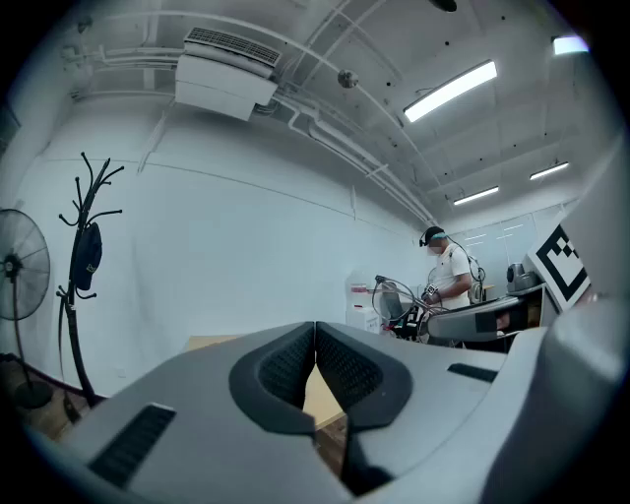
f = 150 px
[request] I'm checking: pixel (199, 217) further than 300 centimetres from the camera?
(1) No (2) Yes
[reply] 1
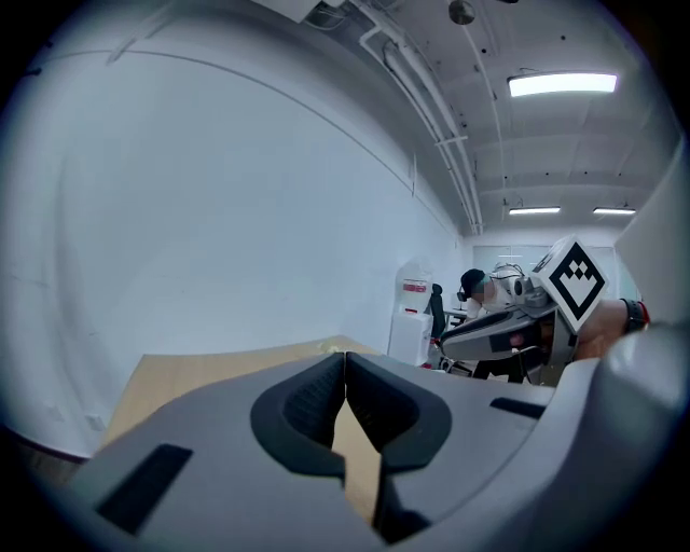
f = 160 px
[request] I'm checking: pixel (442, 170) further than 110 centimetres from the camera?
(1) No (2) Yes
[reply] 2
